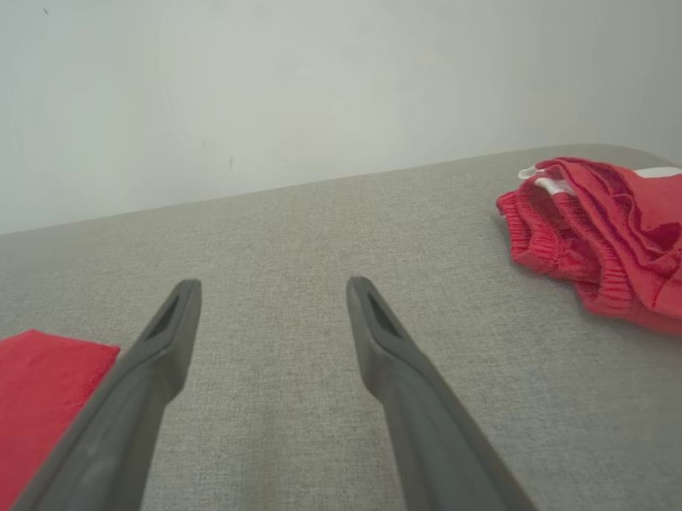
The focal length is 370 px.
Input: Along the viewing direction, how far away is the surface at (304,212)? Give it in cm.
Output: About 34.9 centimetres.
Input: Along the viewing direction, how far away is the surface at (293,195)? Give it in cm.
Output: About 40.1 centimetres.
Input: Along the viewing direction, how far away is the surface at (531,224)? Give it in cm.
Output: About 25.0 centimetres.
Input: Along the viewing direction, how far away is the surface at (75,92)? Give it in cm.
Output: About 50.0 centimetres.
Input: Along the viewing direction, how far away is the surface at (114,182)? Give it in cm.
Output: About 56.7 centimetres.
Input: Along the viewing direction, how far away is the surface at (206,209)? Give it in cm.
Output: About 40.8 centimetres.
